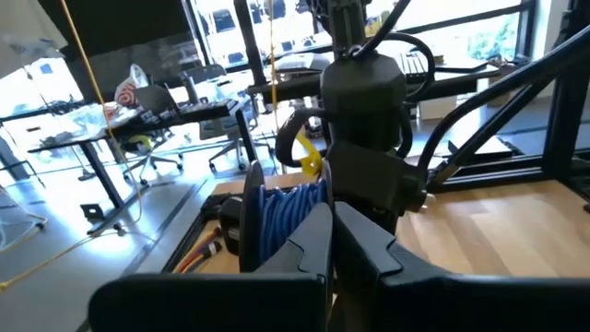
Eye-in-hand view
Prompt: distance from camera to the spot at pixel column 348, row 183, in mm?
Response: It's roughly 191 millimeters from the lens.

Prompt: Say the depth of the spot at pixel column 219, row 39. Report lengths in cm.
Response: 340.3 centimeters from the camera.

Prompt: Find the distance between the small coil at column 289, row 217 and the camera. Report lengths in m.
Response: Close to 0.132 meters.

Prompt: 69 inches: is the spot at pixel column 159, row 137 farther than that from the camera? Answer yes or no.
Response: yes

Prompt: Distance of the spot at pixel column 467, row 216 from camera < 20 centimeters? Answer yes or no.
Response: no

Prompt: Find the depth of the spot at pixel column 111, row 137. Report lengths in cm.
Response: Approximately 220.2 centimeters.

